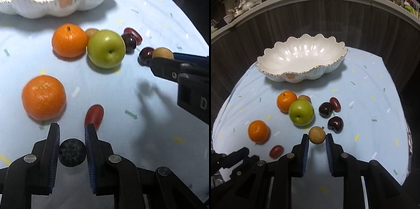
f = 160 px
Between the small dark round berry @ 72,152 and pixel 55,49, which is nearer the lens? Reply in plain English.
In the comparison between pixel 55,49 and the small dark round berry @ 72,152, the closer to the camera is the small dark round berry @ 72,152.
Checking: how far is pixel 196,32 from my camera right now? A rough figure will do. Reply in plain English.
Pixel 196,32 is at a depth of 11 in.
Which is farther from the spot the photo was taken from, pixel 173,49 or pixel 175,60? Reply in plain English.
Checking pixel 173,49 against pixel 175,60, the farther from the camera turns out to be pixel 173,49.
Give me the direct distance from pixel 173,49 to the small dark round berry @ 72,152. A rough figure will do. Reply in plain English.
A string stretched from pixel 173,49 to the small dark round berry @ 72,152 would measure 9 in.
